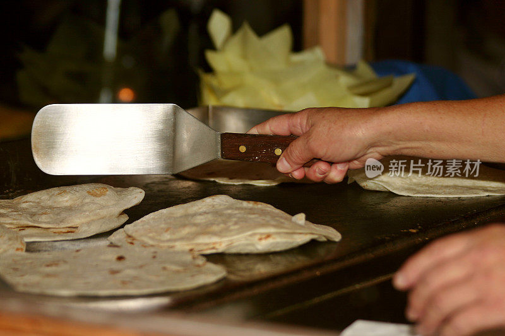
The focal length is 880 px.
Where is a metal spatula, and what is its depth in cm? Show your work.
Location: (137, 140)
Opposite edges: (31, 136), (287, 145)
Size in pixels = sqrt((287 - 31)^2 + (145 - 136)^2) = 256 px
True size ≈ 26.2 cm
Distance = focal length * true size / size in pixels = 880 * 26.2 / 256 = 90.1 cm
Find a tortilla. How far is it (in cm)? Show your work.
Location: (226, 227)
Opposite edges: (124, 227), (340, 236)
Size in pixels = sqrt((340 - 124)^2 + (236 - 227)^2) = 216 px
True size ≈ 19.8 cm
Distance = focal length * true size / size in pixels = 880 * 19.8 / 216 = 80.7 cm
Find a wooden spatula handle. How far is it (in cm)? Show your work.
Location: (255, 147)
Opposite edges: (221, 145), (314, 159)
Size in pixels = sqrt((314 - 221)^2 + (159 - 145)^2) = 94 px
True size ≈ 9.8 cm
Distance = focal length * true size / size in pixels = 880 * 9.8 / 94 = 91.7 cm
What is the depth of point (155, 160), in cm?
90.2
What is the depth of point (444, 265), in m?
0.629
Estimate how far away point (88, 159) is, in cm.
89.7
